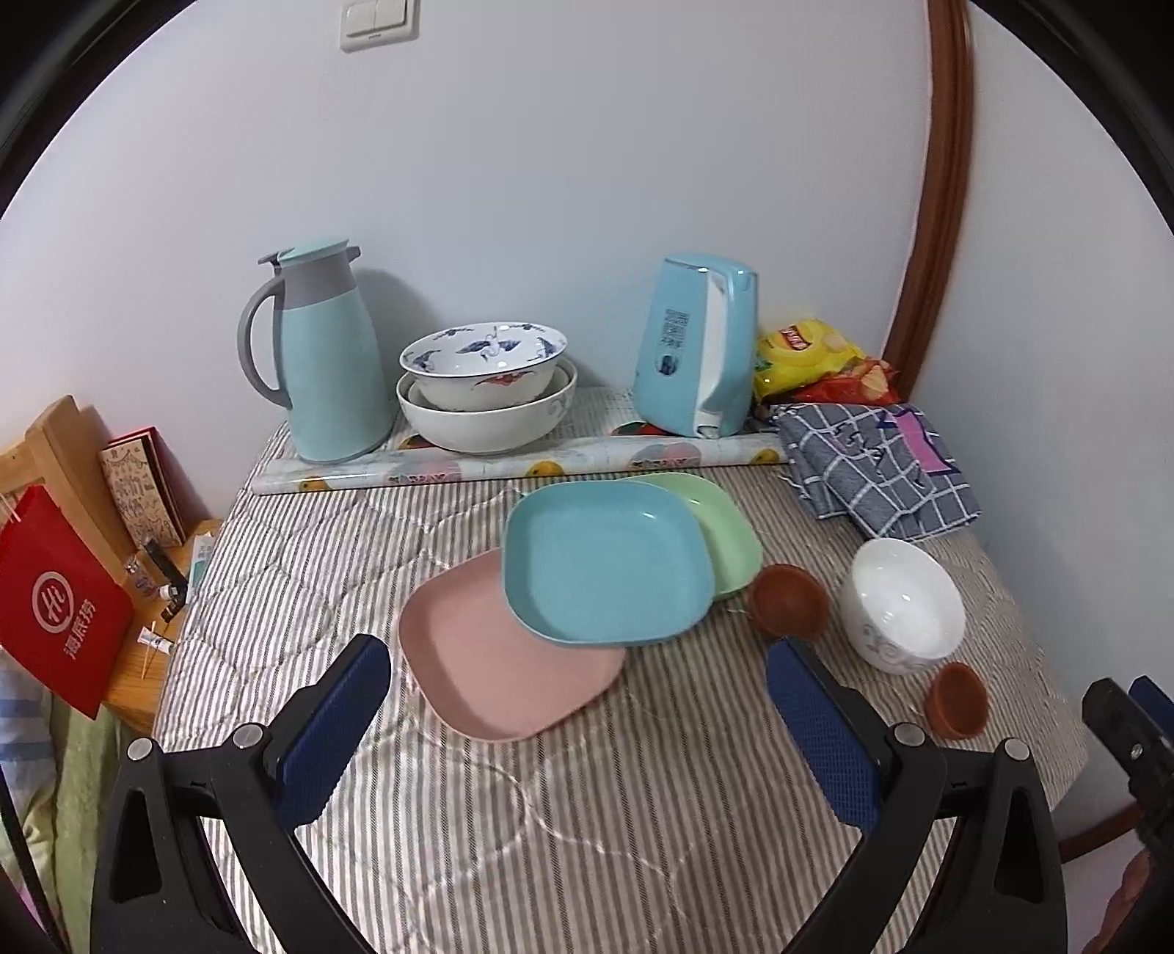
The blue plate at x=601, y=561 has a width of 5.7 inches.
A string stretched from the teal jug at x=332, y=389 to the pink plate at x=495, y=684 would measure 13.4 inches.
